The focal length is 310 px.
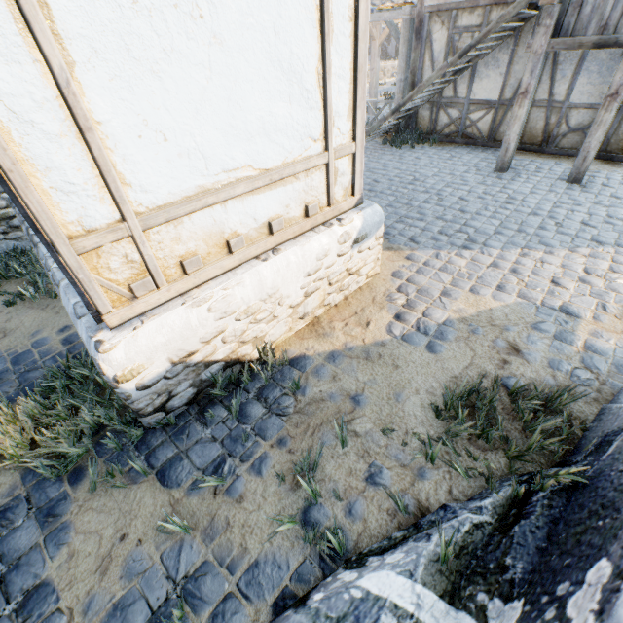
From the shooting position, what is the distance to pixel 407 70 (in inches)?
356

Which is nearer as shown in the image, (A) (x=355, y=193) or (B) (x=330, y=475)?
(B) (x=330, y=475)

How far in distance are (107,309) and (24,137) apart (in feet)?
3.65

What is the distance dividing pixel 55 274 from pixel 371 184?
6075mm

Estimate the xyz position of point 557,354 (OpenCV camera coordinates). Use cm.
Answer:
(248, 44, 315)

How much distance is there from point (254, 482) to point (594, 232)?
600 centimetres

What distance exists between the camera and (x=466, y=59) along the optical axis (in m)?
7.82

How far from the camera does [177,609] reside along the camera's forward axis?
182 cm

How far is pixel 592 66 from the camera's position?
21.4 ft

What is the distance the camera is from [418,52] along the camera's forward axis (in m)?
8.38

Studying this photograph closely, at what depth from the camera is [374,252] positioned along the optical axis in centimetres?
407

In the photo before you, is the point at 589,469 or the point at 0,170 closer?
the point at 0,170

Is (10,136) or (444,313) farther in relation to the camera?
(444,313)

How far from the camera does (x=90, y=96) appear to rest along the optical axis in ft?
5.77

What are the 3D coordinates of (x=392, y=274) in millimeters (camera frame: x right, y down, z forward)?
(1145, -528, 4387)

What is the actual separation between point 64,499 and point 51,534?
0.23 metres

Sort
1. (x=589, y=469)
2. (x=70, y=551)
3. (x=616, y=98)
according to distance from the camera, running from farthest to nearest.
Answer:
(x=616, y=98), (x=70, y=551), (x=589, y=469)

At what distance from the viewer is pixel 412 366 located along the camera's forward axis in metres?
3.16

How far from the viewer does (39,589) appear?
2.03 m

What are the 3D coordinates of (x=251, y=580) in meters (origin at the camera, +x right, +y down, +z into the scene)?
(-0.38, 1.72, 1.99)

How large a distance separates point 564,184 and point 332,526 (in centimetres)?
764

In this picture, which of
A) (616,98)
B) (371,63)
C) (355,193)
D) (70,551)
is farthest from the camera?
(371,63)

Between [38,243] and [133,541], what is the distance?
3382mm
